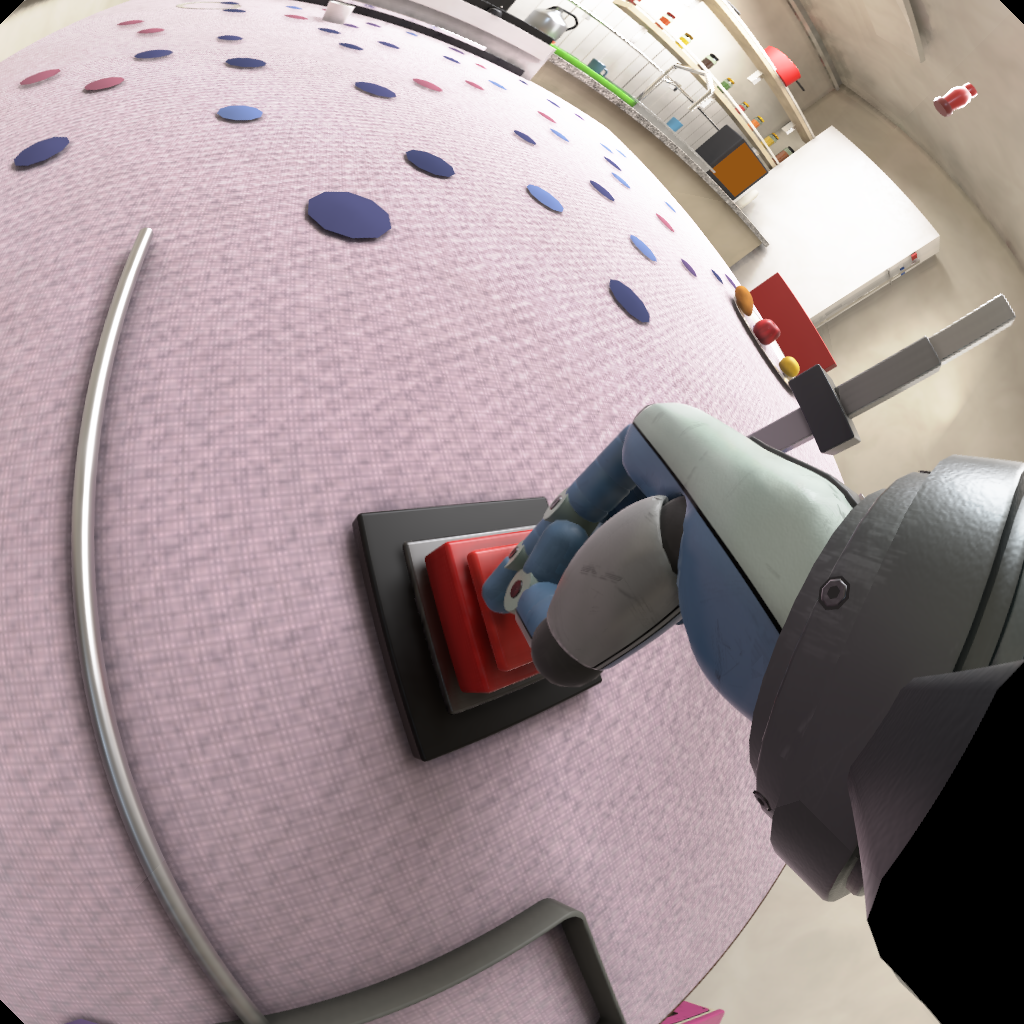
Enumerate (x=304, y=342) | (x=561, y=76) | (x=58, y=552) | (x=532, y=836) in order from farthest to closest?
(x=561, y=76)
(x=304, y=342)
(x=532, y=836)
(x=58, y=552)

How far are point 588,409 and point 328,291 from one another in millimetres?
185

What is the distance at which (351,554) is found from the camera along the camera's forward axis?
6.37 inches

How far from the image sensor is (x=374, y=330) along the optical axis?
208 mm

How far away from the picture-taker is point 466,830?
14.2cm

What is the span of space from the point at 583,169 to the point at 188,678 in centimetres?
89.1

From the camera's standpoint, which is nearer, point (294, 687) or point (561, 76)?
point (294, 687)

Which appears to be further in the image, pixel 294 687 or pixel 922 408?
pixel 922 408

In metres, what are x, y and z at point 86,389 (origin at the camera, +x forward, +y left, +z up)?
(0.110, 0.179, 0.052)

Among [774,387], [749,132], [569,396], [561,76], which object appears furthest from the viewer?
[749,132]

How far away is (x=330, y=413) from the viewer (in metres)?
0.177

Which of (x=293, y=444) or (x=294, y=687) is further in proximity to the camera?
(x=293, y=444)

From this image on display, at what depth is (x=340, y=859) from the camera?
0.365ft

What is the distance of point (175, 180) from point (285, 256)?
0.403 ft

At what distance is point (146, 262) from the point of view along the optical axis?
0.451 ft

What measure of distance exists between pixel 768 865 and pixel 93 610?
48.5 centimetres

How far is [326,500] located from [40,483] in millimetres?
128

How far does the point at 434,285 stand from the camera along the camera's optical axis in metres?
0.248

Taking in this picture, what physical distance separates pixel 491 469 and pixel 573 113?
1594 mm

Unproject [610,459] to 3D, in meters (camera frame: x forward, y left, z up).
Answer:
(0.118, -0.028, 0.015)

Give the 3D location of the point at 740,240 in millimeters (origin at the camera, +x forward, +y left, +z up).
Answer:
(2328, -1646, 1956)

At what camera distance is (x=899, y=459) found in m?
2.129

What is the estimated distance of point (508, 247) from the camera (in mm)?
320
